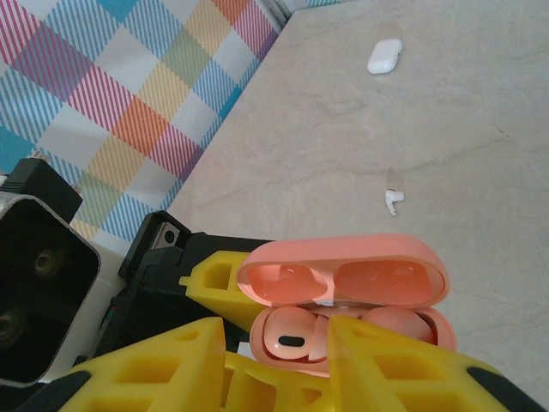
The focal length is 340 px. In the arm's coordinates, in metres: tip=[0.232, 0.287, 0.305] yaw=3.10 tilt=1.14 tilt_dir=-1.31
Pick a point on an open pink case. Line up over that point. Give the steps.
Open pink case: pixel (343, 296)
Spot straight below the gripper: (290, 339)
Offset right in the picture ~ 0.017 m
Offset up in the picture ~ 0.011 m
Picture right, in the arm's axes = (cos(yaw), sin(yaw)) = (cos(3.10), sin(3.10)) = (-0.999, 0.042)
Picture up, in the arm's axes = (-sin(yaw), cos(yaw)) = (-0.042, -0.999)
Move = offset right * picture right + offset up * picture up = 0.017 * (-0.999, 0.042) + 0.011 * (-0.042, -0.999) = (-0.017, -0.010) m
New position = tip + move = (0.232, 0.287) + (-0.017, -0.010) = (0.215, 0.277) m
Distance to move = sqrt((-0.017)**2 + (-0.010)**2) = 0.01972 m
Lined up before moving (within 0.02 m)? 0.01972 < 0.02, so yes
